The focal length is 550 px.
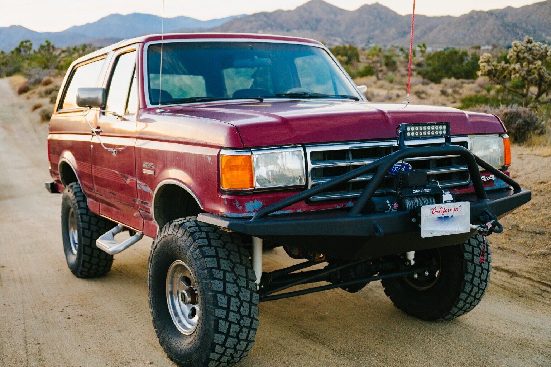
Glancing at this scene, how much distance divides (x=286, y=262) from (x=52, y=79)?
1107 inches

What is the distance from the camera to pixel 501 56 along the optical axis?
2284 cm

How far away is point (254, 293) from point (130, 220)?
63.0 inches

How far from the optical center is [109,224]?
18.0 ft

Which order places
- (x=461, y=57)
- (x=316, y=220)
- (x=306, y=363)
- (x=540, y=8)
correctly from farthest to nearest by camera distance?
(x=540, y=8), (x=461, y=57), (x=306, y=363), (x=316, y=220)

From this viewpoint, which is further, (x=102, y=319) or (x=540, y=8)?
(x=540, y=8)

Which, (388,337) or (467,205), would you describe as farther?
(388,337)

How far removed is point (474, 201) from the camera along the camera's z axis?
3307 mm

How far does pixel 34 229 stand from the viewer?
8.01 m

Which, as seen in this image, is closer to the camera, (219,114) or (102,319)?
(219,114)

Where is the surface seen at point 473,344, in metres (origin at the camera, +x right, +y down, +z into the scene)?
(1.35, 1.10, 3.77)

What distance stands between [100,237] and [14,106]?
952 inches

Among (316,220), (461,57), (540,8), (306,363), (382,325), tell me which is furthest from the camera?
(540,8)

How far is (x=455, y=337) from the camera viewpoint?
3.91 metres

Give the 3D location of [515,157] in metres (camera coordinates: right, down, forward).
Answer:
(3.93, -0.42, 9.08)

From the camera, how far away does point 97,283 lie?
5424 mm

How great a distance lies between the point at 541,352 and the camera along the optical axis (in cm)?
364

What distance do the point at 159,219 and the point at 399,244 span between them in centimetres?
164

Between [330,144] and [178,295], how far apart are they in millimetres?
1399

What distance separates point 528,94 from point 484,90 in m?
7.84

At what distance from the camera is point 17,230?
26.1 ft

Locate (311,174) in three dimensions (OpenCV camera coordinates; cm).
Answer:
(20, -5, 301)

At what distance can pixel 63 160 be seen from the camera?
224 inches
